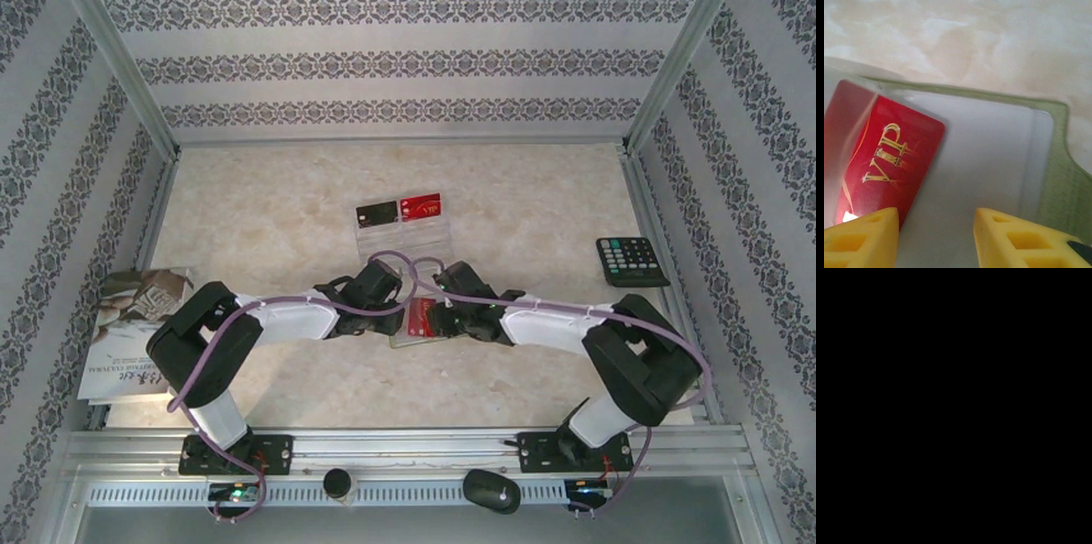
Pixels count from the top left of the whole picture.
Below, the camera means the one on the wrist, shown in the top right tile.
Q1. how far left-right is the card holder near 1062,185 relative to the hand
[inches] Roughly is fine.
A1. right by 2 in

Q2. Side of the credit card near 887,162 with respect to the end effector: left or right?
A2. left

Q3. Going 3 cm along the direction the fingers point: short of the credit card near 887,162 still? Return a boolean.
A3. false

